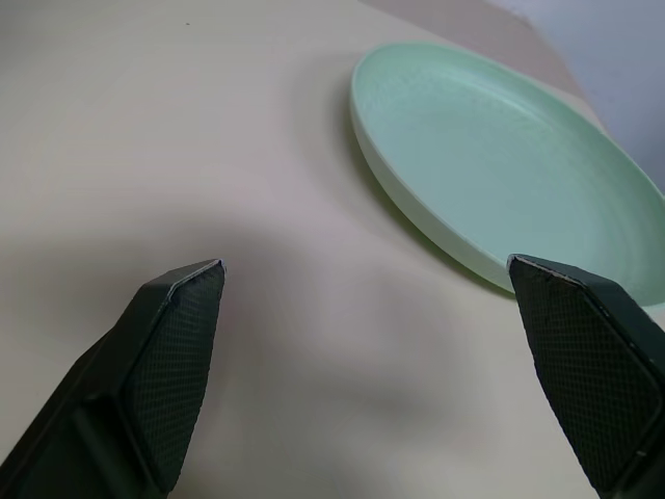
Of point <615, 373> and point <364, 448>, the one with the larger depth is point <364, 448>.
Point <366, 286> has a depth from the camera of sixteen centimetres.
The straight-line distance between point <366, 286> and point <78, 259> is ten centimetres.
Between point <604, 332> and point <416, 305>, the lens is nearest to point <604, 332>.
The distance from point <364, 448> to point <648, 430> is seven centimetres.
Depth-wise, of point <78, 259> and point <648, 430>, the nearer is point <648, 430>.
